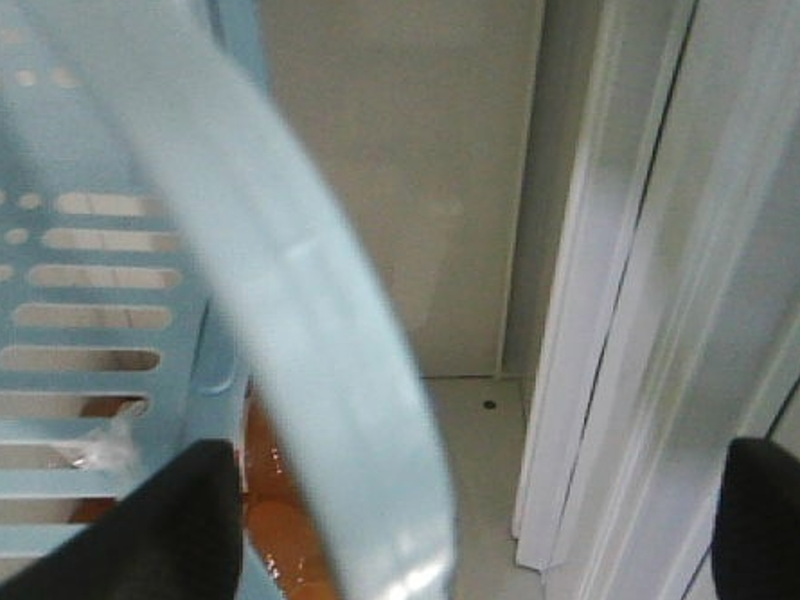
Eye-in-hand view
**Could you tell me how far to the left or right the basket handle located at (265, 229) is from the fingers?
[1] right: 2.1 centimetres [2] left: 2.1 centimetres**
[2]

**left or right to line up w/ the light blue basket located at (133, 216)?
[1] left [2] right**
[1]

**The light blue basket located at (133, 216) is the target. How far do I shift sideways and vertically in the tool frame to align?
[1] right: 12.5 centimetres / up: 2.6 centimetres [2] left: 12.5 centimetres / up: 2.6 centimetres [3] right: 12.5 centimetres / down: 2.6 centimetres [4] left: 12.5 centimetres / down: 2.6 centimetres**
[4]

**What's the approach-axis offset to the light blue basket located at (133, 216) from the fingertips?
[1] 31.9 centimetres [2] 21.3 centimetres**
[2]

